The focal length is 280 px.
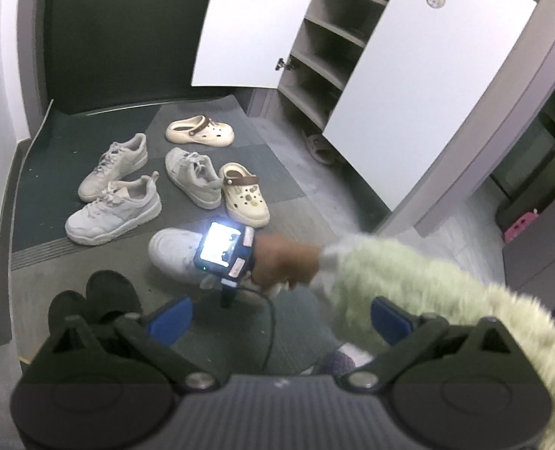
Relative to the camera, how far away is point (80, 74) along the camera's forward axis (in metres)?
0.78

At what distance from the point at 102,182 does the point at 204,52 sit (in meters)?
0.59

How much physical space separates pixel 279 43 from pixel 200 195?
710mm

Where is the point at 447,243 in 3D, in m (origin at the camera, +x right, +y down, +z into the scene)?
(0.787, 0.080, 1.115)

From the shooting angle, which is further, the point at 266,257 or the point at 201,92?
the point at 201,92

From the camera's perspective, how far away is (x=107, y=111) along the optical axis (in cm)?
97.1

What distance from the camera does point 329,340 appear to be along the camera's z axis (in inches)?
26.28

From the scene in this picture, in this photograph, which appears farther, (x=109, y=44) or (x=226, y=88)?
(x=226, y=88)

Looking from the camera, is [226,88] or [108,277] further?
[226,88]

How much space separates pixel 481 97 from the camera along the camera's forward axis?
0.48 meters

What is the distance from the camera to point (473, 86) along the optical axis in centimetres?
48.5

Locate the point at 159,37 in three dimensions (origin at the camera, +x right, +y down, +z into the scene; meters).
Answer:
(-0.474, -0.752, 0.854)

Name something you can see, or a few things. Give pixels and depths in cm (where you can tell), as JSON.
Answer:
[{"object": "shoe cabinet", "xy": [323, 60], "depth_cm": 100.1}, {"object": "grey-white sneaker", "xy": [192, 176], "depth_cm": 76.0}, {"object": "fuzzy green sleeve", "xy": [417, 277]}, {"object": "brown slipper", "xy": [318, 146], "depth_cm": 117.0}]

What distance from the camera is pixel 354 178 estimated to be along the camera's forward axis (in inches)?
45.85

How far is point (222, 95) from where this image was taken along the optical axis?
1238 millimetres

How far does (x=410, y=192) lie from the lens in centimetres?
73.8

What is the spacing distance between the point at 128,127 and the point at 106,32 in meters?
0.43

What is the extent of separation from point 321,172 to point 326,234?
33.2 centimetres
